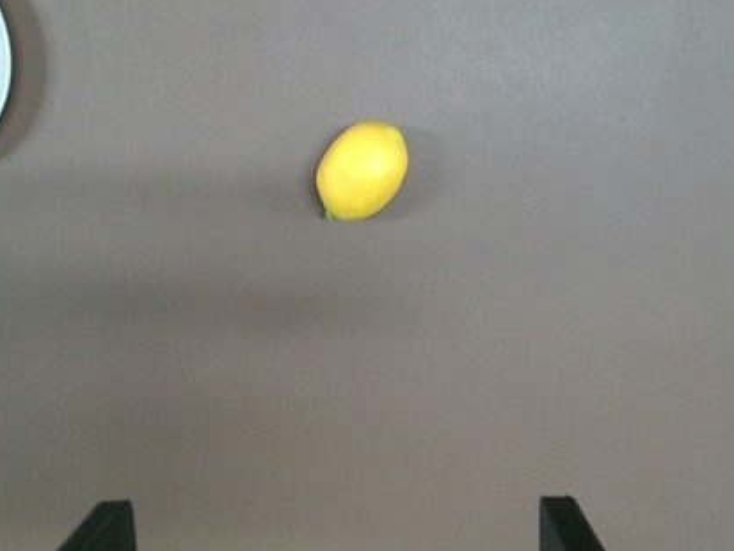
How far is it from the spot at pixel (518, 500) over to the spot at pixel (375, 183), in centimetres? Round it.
Best guess: 32 centimetres.
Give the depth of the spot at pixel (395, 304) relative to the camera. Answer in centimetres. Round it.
About 60 centimetres from the camera.
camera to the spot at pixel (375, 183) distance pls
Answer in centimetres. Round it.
Close to 53 centimetres.
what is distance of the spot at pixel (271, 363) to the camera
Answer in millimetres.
It's 613 millimetres away.
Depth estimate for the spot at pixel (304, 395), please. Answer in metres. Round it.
0.62 metres.
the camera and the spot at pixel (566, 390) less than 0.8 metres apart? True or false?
true
